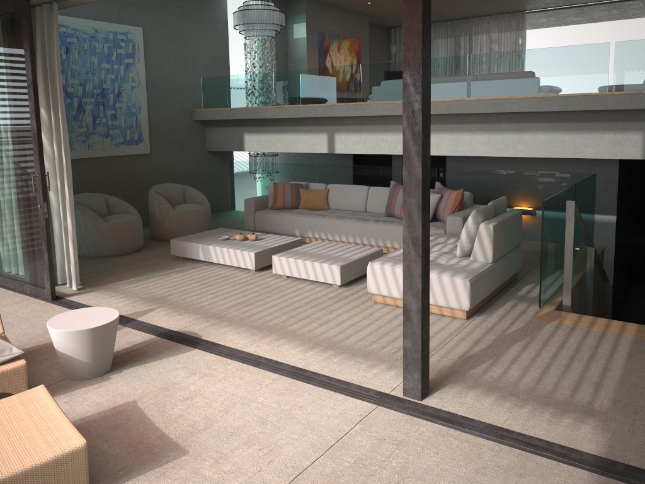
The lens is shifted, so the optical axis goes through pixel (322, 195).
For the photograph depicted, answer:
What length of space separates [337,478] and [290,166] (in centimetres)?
754

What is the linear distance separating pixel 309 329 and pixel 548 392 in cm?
191

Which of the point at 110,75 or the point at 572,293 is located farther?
the point at 110,75

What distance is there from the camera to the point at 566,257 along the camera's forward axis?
495 centimetres

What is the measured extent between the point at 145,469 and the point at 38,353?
1958 mm

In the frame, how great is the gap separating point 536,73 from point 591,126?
917mm

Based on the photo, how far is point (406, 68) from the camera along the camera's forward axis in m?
3.20

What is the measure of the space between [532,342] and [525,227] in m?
3.75

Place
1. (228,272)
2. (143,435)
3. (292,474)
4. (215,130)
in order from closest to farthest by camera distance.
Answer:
1. (292,474)
2. (143,435)
3. (228,272)
4. (215,130)

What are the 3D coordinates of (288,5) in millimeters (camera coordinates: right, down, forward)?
(-732, -4108, 12089)

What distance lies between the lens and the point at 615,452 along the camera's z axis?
9.38 ft

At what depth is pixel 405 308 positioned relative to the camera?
340 centimetres

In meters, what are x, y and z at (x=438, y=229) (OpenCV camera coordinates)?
(1.40, 0.41, 6.69)

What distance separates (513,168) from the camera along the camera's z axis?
8.89 m

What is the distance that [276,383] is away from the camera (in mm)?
3728

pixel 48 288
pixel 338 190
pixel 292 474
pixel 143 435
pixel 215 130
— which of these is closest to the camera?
pixel 292 474

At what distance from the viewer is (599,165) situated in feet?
26.8

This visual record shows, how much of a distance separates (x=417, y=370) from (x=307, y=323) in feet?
5.05

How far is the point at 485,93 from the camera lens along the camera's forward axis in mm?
7239

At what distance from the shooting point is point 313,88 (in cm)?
878

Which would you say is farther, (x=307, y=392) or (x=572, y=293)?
(x=572, y=293)

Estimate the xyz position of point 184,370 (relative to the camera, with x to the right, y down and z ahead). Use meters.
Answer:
(-0.98, 1.24, 3.95)
